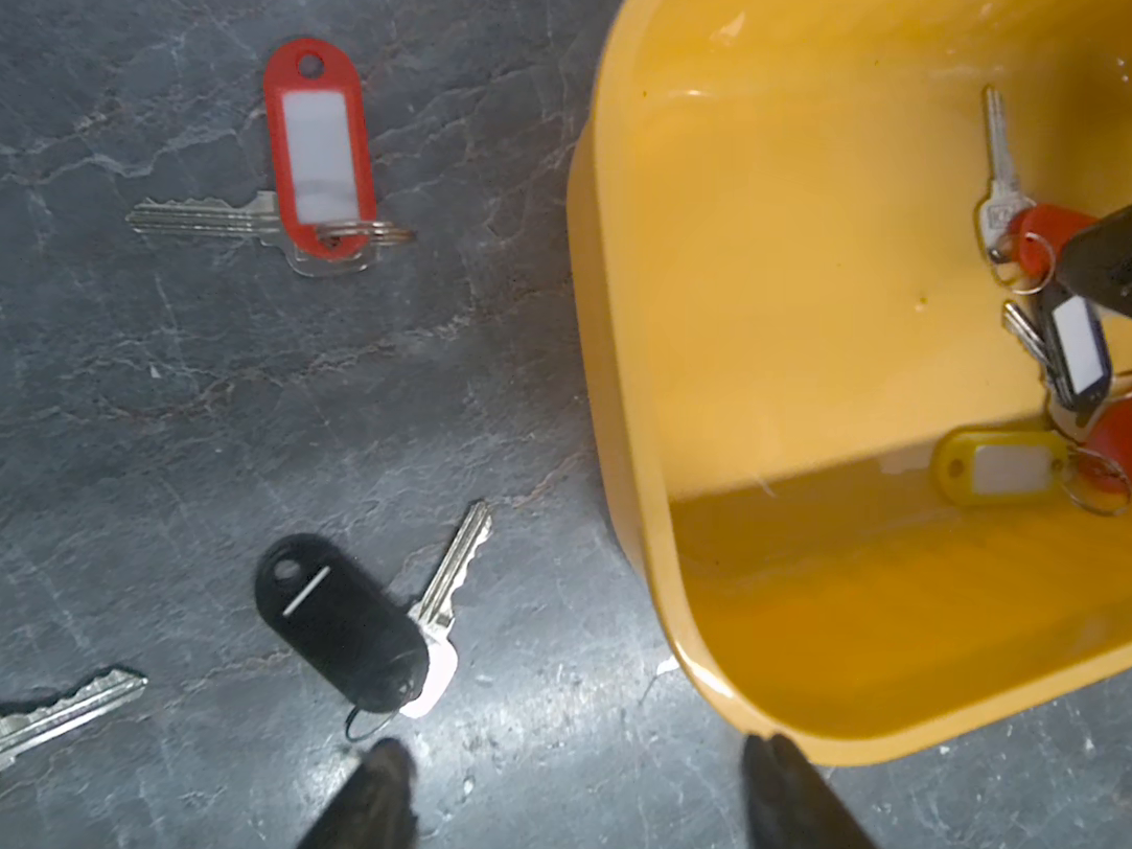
Is the red tag at pixel (317, 124)'s pixel column index in the image lower than the yellow-tagged key at pixel (993, 464)'s? Answer: yes
If a cover slid in from the right edge of the image, would the yellow-tagged key at pixel (993, 464) be hidden before or after the black-tagged key at pixel (324, 604)? Answer: before
In standard image coordinates, where y grows downward, which of the red tag at pixel (317, 124) or the black-tagged key at pixel (324, 604) has the larger y value? Answer: the black-tagged key
Should someone behind the camera, looking the same way, grab the black-tagged key at pixel (324, 604) with their right or left hand if they want to reach across their body? Answer: right
